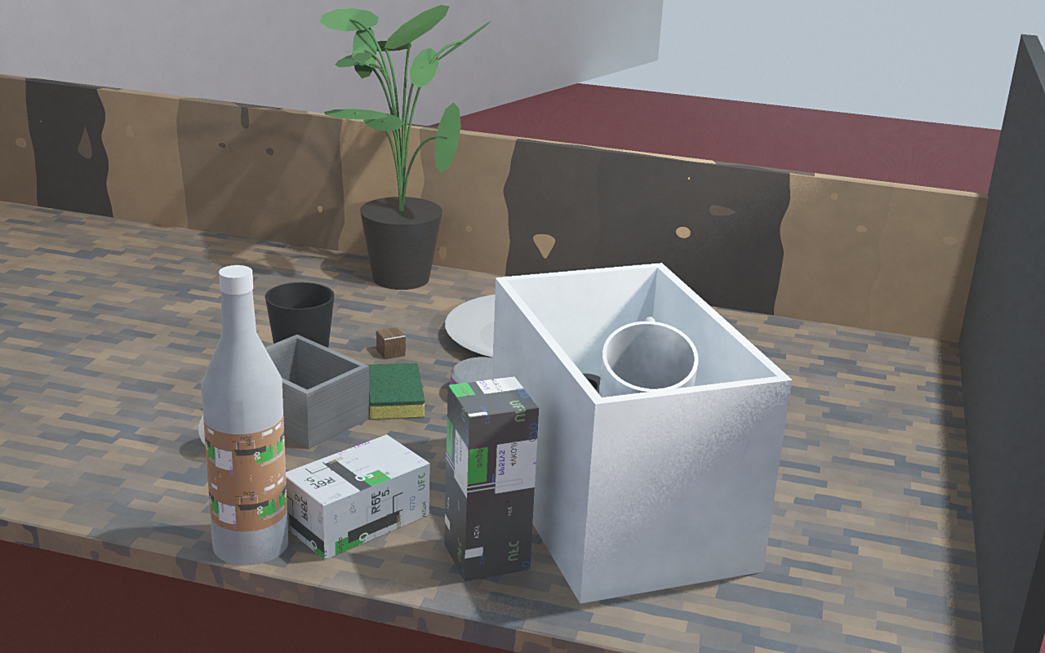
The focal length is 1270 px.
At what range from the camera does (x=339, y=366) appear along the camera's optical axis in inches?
60.49

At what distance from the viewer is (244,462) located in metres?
1.21

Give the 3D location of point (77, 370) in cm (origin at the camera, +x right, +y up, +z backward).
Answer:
(-57.0, -5.7, -162.4)

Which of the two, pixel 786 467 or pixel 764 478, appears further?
pixel 786 467

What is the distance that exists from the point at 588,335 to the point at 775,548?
31.7 cm

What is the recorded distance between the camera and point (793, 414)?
5.255 feet

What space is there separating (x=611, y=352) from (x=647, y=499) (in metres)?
0.15

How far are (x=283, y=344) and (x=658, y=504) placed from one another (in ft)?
1.86

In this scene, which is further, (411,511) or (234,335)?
(411,511)

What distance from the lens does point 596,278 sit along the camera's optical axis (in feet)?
4.67

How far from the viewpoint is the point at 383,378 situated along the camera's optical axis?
1.59 meters

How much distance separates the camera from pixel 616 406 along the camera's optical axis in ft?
3.76

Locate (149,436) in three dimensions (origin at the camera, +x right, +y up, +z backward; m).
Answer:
(-0.436, -0.129, -1.483)

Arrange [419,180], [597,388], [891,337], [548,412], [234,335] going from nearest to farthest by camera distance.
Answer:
[234,335] < [548,412] < [597,388] < [891,337] < [419,180]

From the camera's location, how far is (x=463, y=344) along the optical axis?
170.0 centimetres

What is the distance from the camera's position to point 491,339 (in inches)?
69.06

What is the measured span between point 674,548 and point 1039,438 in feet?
1.16

